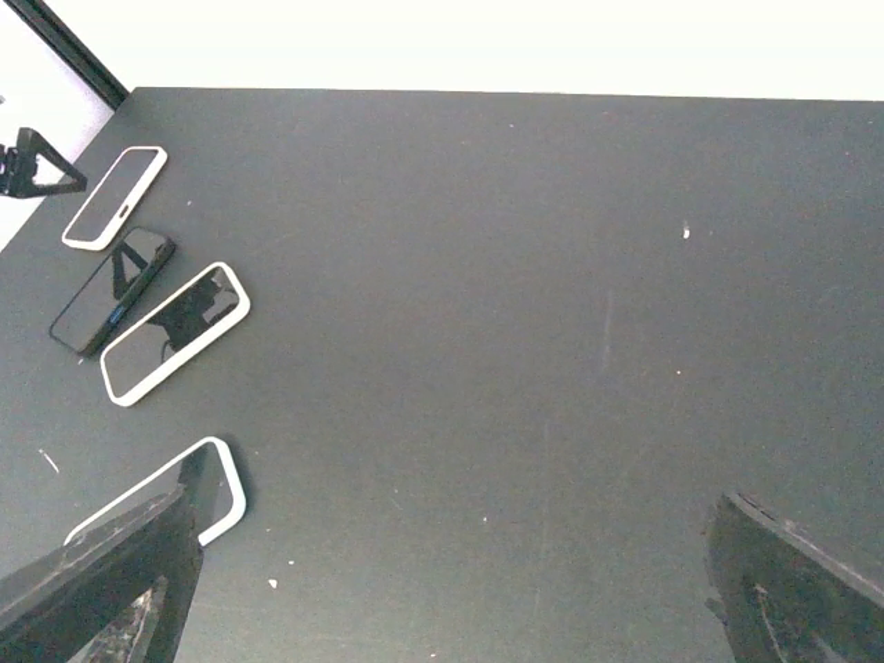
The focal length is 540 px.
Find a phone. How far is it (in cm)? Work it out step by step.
Pixel: (100, 220)
Edge pixels: (79, 247), (150, 146)
Apparent size = √((150 - 79)² + (247 - 146)²) = 123 px
True size ≈ 15.8 cm
Depth = focal length · true size / apparent size = 540 · 15.8 / 123 = 69.4 cm
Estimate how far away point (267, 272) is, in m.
0.513
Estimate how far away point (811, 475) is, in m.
0.299
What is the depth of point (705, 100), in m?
0.446
